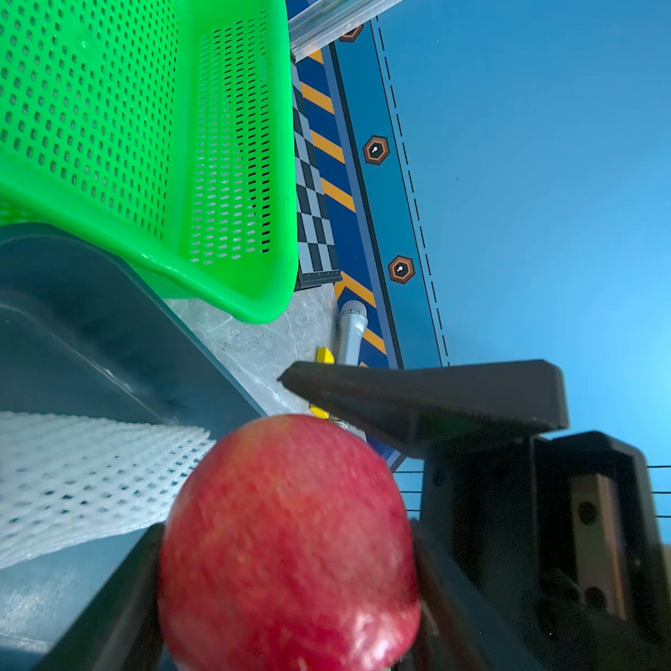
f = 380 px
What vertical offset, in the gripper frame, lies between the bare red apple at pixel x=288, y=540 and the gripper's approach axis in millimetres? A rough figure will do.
Up 19 millimetres
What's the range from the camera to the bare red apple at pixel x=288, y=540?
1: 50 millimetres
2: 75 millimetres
2
